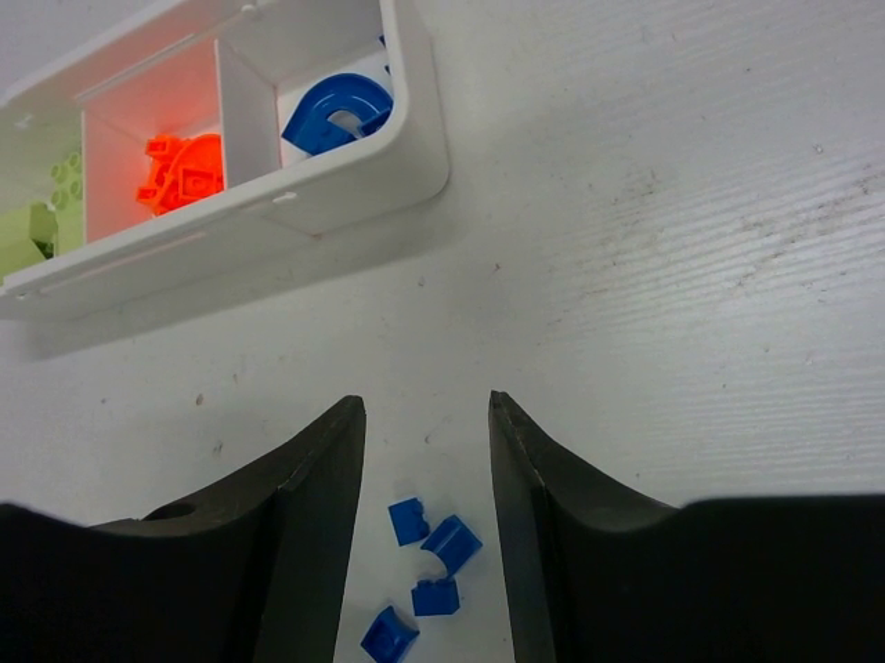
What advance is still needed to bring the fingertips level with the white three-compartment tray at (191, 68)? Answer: 6.6in forward.
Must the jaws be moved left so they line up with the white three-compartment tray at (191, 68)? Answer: Yes
